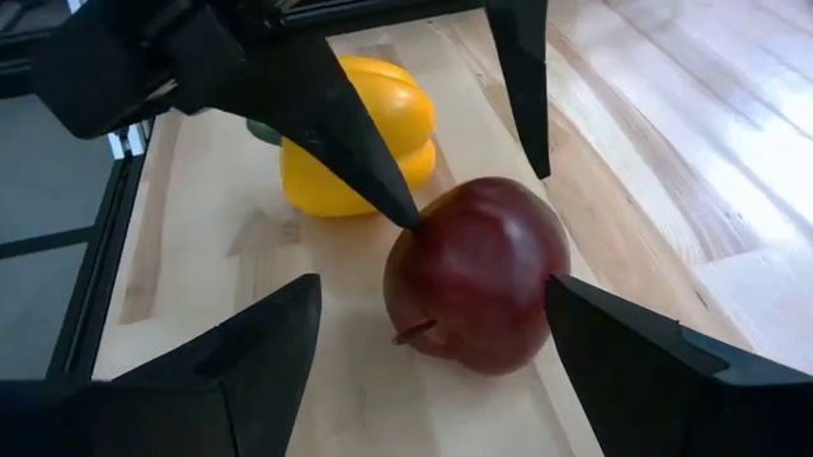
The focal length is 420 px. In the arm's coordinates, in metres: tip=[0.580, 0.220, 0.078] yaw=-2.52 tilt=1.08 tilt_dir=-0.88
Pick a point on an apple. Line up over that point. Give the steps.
Apple: at (477, 274)
Where the gripper would land: (449, 371)
Gap right in the image ≈ 0.011 m
Gap up in the image ≈ 0.017 m
Image right, in the arm's axes = (cos(yaw), sin(yaw)) = (cos(-2.52), sin(-2.52)) = (-0.813, -0.582)
Image up, in the arm's axes = (-sin(yaw), cos(yaw)) = (0.582, -0.813)
Move = gap right * image right + gap up * image up = 0.011 * (-0.813, -0.582) + 0.017 * (0.582, -0.813) = (0.001, -0.020) m
Goal = tip + move = (0.580, 0.220) + (0.001, -0.020) = (0.581, 0.200) m
Length of the move = sqrt(0.001^2 + (-0.020)^2) = 0.02002 m
Already lined up (within 0.02 m)? 0.02002 >= 0.02, so no
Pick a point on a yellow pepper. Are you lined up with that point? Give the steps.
Yellow pepper: at (391, 112)
Where the gripper would land: (449, 371)
Gap right in the image ≈ -0.017 m
Gap up in the image ≈ 0.100 m
Image right, in the arm's axes = (cos(yaw), sin(yaw)) = (cos(-2.52), sin(-2.52)) = (-0.813, -0.582)
Image up, in the arm's axes = (-sin(yaw), cos(yaw)) = (0.582, -0.813)
Move = gap right * image right + gap up * image up = -0.017 * (-0.813, -0.582) + 0.100 * (0.582, -0.813) = (0.072, -0.071) m
Goal = tip + move = (0.580, 0.220) + (0.072, -0.071) = (0.652, 0.149) m
Length of the move = sqrt(0.072^2 + (-0.071)^2) = 0.101 m
Lined up (within 0.02 m)? 0.101 >= 0.02, so no
